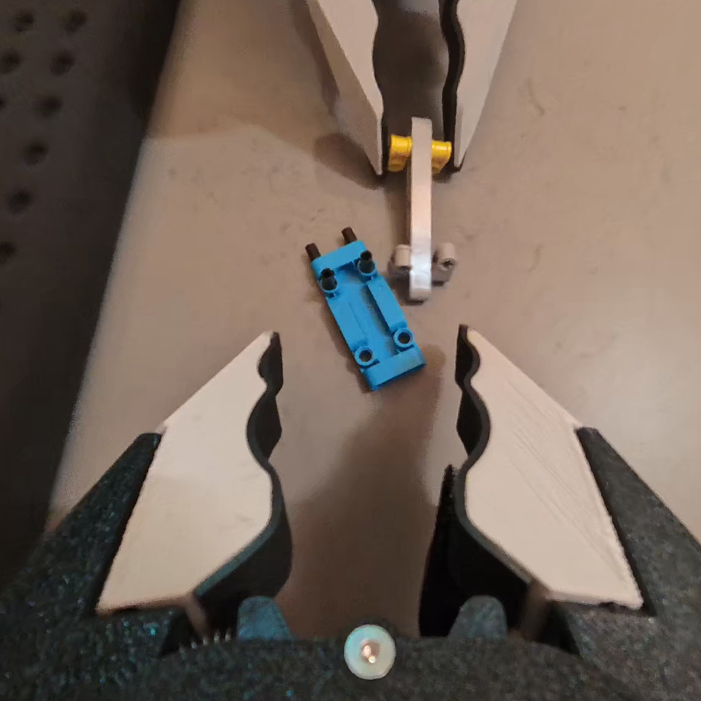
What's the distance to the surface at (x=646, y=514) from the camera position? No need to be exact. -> 3 inches
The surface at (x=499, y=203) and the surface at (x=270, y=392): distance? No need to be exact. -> 5 inches
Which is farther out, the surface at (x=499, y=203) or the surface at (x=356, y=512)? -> the surface at (x=499, y=203)
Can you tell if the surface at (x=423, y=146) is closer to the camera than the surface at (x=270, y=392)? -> nope
